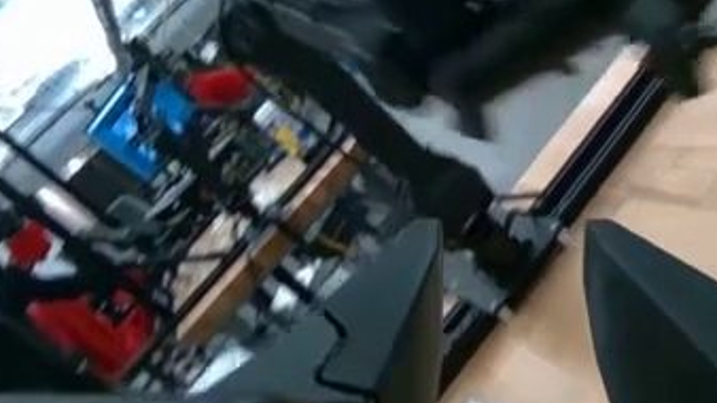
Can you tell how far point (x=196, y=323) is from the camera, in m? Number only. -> 1.931
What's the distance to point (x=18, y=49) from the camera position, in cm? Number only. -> 489.1
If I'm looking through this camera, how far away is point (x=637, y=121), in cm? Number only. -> 78.3
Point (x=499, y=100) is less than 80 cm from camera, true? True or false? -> True.
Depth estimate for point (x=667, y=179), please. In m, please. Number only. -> 0.678
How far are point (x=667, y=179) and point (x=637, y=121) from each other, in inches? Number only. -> 5.1
